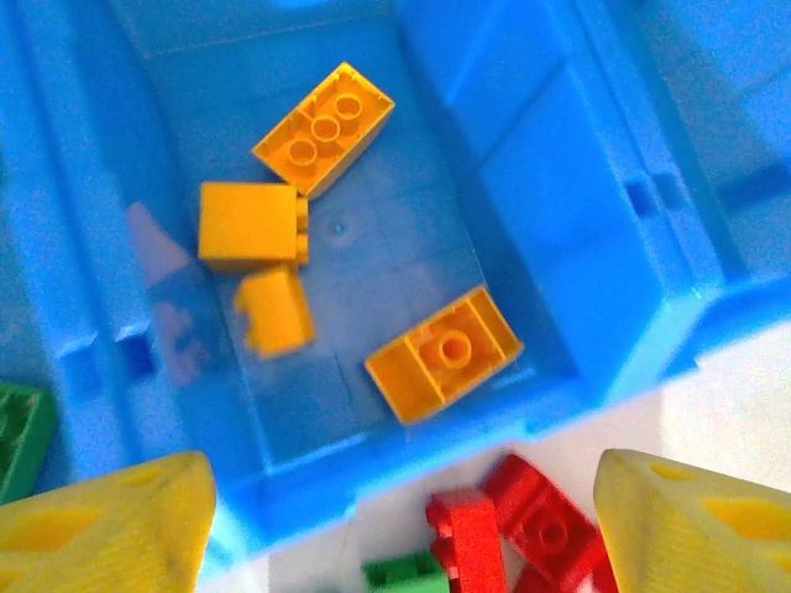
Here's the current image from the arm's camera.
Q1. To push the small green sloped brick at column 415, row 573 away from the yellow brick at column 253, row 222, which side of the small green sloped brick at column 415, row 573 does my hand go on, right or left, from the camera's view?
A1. Left

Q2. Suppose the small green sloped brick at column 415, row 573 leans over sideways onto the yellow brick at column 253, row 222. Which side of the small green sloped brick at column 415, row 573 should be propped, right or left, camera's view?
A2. Left

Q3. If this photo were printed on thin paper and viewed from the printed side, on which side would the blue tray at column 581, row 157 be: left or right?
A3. Right

